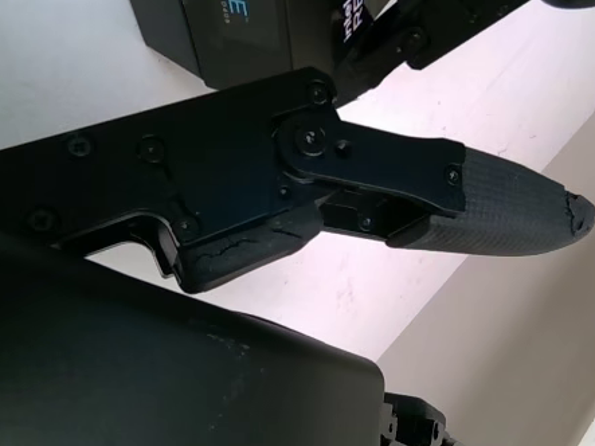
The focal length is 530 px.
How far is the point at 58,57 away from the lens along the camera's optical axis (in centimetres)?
20.1

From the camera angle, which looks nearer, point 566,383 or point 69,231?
point 69,231

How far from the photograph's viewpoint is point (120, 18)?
0.209 metres

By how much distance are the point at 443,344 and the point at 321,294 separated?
37.6 cm

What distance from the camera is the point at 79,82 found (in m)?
0.212

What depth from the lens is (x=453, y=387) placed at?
2.487 ft

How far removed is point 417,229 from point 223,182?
39 mm

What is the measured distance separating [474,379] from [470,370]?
1.6cm

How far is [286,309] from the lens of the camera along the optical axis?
1.419ft

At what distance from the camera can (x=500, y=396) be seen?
76.7 centimetres

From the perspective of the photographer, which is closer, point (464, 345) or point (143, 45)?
point (143, 45)

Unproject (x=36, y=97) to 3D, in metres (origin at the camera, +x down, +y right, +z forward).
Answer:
(-0.046, -0.095, 0.203)

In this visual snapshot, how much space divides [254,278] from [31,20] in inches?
8.62

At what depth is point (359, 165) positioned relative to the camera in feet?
0.298

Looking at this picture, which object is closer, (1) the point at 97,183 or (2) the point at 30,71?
(1) the point at 97,183

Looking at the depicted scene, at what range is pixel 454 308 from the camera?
77.3cm

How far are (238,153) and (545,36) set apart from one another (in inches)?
22.74

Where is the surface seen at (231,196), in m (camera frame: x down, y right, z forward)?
(-0.004, -0.010, 0.085)

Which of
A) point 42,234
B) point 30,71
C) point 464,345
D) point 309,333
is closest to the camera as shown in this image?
point 42,234

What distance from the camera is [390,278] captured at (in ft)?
1.892

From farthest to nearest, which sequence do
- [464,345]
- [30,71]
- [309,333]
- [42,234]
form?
1. [464,345]
2. [309,333]
3. [30,71]
4. [42,234]

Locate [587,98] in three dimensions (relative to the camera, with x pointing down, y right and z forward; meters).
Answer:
(-0.213, 0.496, 0.859)

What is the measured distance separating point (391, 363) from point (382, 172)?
0.696m
